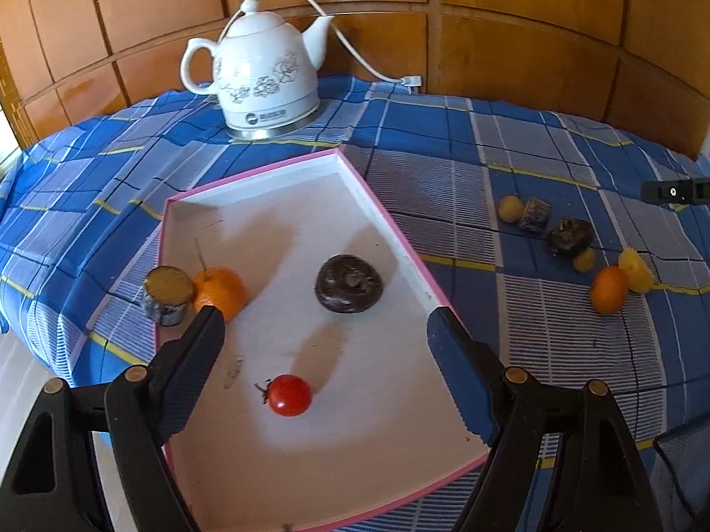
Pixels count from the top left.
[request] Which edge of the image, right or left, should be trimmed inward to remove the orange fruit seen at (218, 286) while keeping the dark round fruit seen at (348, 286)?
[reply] left
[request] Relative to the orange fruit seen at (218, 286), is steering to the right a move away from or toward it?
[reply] away from
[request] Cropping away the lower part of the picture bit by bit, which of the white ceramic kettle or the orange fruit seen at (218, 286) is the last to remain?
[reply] the white ceramic kettle
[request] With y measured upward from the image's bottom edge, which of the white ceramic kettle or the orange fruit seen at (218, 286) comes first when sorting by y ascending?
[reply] the orange fruit
